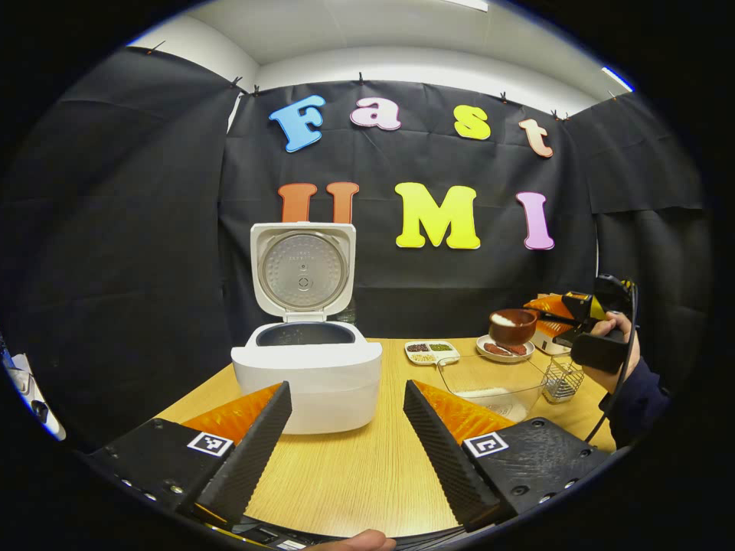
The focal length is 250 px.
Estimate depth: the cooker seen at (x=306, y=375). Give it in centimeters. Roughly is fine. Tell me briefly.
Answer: About 29 cm.
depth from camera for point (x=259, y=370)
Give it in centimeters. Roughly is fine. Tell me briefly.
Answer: Around 27 cm.
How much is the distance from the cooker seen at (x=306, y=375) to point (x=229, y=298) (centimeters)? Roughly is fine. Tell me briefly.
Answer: About 75 cm, straight-line.
